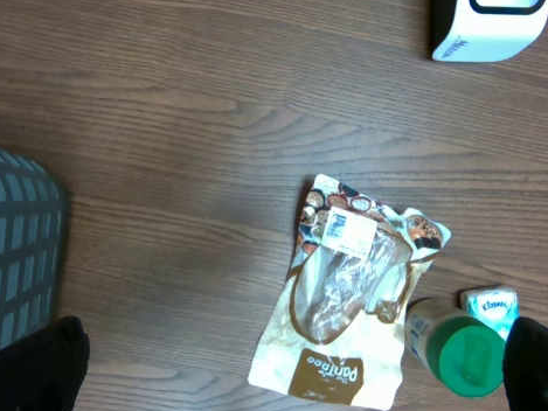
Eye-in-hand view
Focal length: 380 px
**Question:** Find the distance between the spot at (55, 382) and the camera. I need it in inches.
**Answer:** 3.2

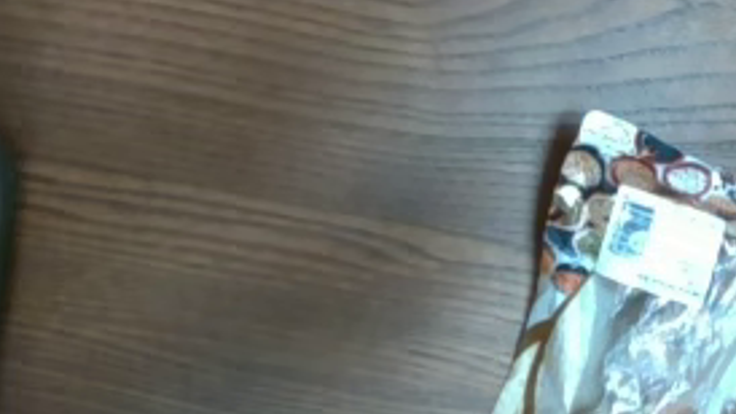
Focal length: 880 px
**Question:** Find the distance between the spot at (476, 197) and the camera. I need it in inches.
**Answer:** 15.4

